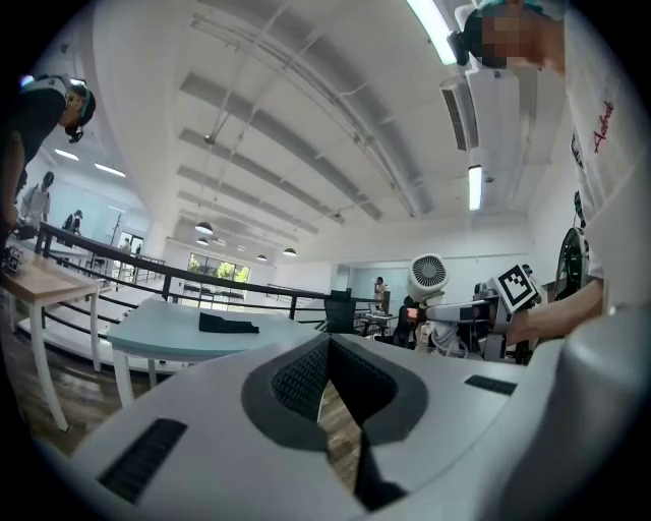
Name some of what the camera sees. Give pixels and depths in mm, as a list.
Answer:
- bag (227, 324): 797 mm
- hair dryer (429, 277): 237 mm

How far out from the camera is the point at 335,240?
6.516m

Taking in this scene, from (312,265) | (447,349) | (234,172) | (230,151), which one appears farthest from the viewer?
(312,265)

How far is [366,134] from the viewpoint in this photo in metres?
2.038

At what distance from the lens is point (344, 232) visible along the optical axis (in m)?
6.335

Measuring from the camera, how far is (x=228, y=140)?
265.0cm

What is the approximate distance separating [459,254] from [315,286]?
526.4cm

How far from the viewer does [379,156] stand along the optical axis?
238.7 centimetres

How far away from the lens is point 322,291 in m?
6.215

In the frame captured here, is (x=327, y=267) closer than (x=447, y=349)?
No

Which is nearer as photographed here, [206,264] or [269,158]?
[269,158]

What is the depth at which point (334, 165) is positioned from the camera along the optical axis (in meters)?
3.208

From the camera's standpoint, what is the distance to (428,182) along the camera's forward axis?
2.814m

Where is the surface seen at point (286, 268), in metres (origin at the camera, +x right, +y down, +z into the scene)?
(-2.240, 0.506, 7.856)

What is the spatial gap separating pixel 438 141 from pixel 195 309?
393.9 centimetres

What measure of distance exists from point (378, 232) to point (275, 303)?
20.562 feet

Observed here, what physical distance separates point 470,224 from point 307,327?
4.918m

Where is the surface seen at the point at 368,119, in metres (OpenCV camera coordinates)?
(0.600, -2.118, 1.834)
